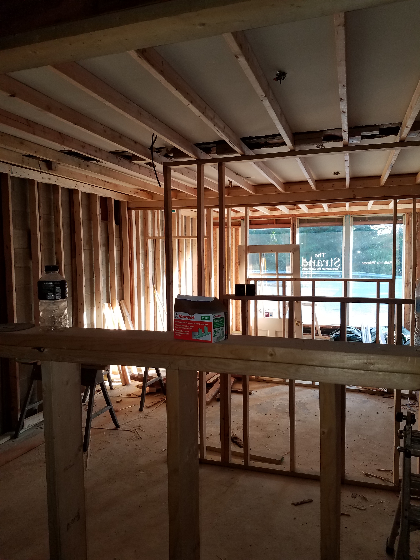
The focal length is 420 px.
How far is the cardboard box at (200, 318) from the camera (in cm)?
114.1
